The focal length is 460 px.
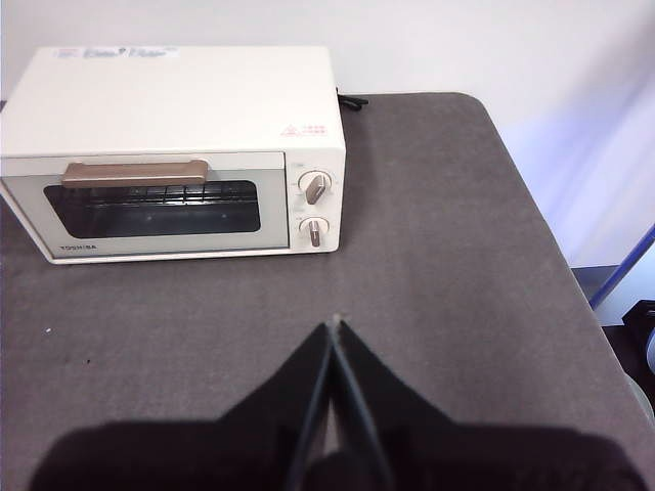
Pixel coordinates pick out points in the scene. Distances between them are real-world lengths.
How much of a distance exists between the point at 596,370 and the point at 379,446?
59.0 centimetres

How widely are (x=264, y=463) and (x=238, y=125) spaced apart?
47.0 cm

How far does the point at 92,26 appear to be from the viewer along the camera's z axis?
726 millimetres

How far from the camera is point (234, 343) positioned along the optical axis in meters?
0.545

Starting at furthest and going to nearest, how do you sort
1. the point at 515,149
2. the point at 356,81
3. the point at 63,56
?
the point at 515,149
the point at 356,81
the point at 63,56

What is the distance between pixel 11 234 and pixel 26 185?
0.187 m

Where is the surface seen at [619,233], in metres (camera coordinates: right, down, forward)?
(0.916, -0.033, 1.496)

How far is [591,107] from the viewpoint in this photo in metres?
1.013

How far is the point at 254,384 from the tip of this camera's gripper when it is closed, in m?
0.414

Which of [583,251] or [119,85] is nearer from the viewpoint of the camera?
[119,85]

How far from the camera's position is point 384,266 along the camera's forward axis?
63.6 centimetres

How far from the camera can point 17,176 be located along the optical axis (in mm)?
461

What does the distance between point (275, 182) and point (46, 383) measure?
0.326 meters

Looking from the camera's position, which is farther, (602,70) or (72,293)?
(602,70)

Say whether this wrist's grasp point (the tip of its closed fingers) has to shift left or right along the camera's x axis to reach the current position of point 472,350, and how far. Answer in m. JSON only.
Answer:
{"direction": "right", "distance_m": 0.167}

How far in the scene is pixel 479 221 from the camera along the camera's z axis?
2.308 feet

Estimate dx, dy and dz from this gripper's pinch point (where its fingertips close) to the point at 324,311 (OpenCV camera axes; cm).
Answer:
(-1.3, 6.0, 44.9)

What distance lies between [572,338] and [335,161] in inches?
14.90

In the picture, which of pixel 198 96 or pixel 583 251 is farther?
pixel 583 251

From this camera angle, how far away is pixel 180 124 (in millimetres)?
483

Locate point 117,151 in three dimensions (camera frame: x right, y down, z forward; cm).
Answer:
(-21.1, -8.9, 44.8)

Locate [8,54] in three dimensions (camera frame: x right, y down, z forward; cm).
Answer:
(-52.6, -30.5, 73.9)

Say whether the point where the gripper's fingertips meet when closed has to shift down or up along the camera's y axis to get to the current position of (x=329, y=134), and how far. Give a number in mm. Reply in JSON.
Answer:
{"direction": "up", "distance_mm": 142}

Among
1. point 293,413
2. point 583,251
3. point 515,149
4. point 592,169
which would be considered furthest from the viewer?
point 583,251

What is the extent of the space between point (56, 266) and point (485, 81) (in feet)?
2.633

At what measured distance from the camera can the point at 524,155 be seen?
1.114 metres

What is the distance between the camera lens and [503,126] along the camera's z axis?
3.341ft
